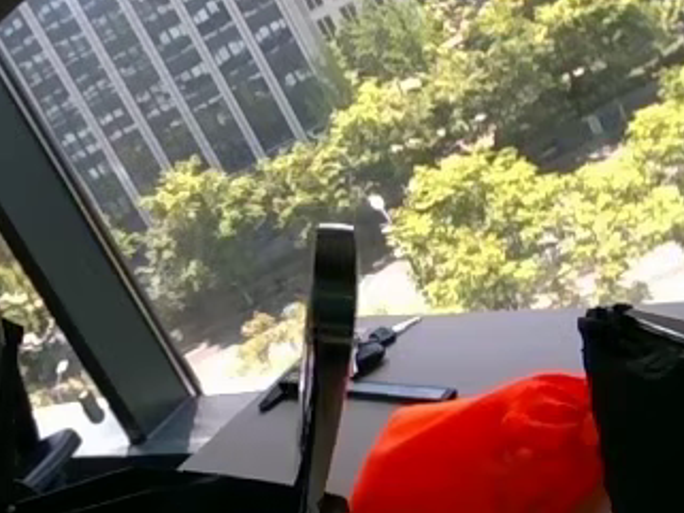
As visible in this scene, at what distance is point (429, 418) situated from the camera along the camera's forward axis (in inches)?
22.03

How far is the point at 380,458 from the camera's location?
564 millimetres

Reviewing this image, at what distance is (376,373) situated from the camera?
81.3 cm

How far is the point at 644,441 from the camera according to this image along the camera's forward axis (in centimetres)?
9.3

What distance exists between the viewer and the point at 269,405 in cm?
82.3

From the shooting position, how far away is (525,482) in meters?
0.507
